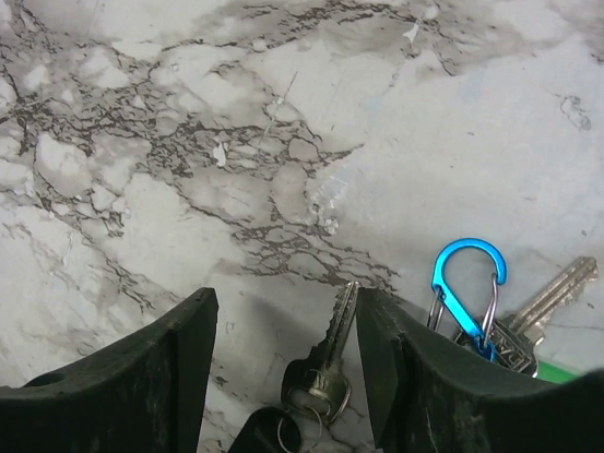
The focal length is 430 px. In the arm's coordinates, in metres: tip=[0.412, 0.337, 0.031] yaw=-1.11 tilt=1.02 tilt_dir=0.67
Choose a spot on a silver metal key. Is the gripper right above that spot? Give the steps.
Silver metal key: at (333, 345)
Going straight down, the gripper lands at: (298, 295)
Gap right in the image ≈ 0.013 m
Gap up in the image ≈ -0.019 m
Image right, in the arm's axes = (cos(yaw), sin(yaw)) = (cos(-1.11), sin(-1.11)) = (0.445, -0.896)
Image up, in the arm's axes = (-sin(yaw), cos(yaw)) = (0.896, 0.445)
Move = gap right · image right + gap up · image up = 0.013 · (0.445, -0.896) + (-0.019) · (0.896, 0.445) = (-0.011, -0.020) m
Goal = tip + move = (0.412, 0.337) + (-0.011, -0.020) = (0.401, 0.317) m
Length of the move = √((-0.011)² + (-0.020)²) = 0.023 m
Lined up (within 0.02 m)? 0.023 ≥ 0.02, so no
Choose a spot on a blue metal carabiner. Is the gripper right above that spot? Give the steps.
Blue metal carabiner: at (468, 281)
Going straight down, the gripper lands at: (298, 295)
Gap right in the image ≈ 0.060 m
Gap up in the image ≈ 0.004 m
Image right, in the arm's axes = (cos(yaw), sin(yaw)) = (cos(-1.11), sin(-1.11)) = (0.445, -0.896)
Image up, in the arm's axes = (-sin(yaw), cos(yaw)) = (0.896, 0.445)
Move = gap right · image right + gap up · image up = 0.060 · (0.445, -0.896) + 0.004 · (0.896, 0.445) = (0.030, -0.052) m
Goal = tip + move = (0.412, 0.337) + (0.030, -0.052) = (0.442, 0.285) m
Length of the move = √(0.030² + (-0.052)²) = 0.060 m
Lined up (within 0.02 m)? 0.060 ≥ 0.02, so no
